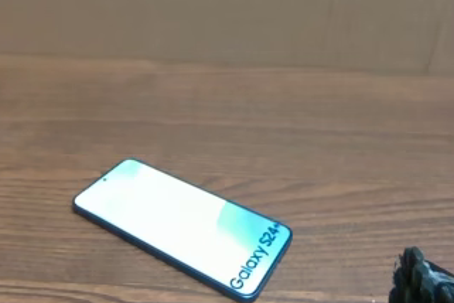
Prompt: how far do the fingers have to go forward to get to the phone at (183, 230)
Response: Something like 19.4 cm.

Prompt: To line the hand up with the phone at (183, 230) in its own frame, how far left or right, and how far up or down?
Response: It's 0.2 cm right and 15.1 cm down in the gripper's frame.

